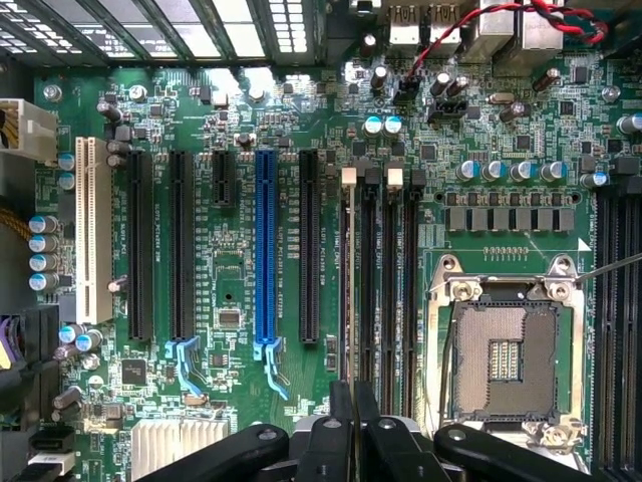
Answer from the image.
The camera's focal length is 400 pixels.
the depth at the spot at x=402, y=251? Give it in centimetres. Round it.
19

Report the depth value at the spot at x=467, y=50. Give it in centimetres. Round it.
18

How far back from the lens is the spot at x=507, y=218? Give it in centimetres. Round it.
19

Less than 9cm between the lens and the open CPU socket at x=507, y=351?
no

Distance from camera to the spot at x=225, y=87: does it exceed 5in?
yes

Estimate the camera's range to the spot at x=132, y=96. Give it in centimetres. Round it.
19

